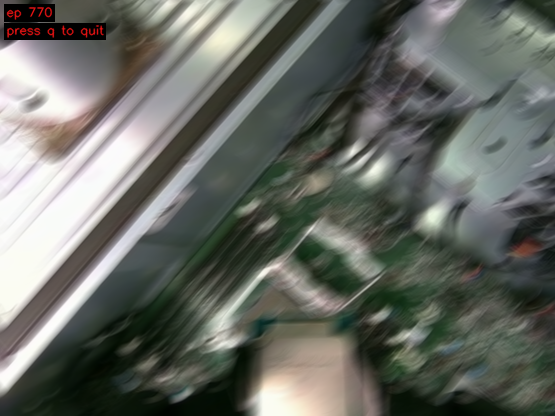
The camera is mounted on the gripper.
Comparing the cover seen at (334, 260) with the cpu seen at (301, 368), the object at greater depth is the cover.
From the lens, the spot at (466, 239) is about 300 mm away.
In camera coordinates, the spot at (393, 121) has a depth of 312 mm.
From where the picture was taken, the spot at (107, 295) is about 213 mm away.
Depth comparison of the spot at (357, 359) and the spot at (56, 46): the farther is the spot at (56, 46).
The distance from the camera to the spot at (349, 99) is 313 mm.
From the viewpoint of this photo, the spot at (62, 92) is 301 mm away.
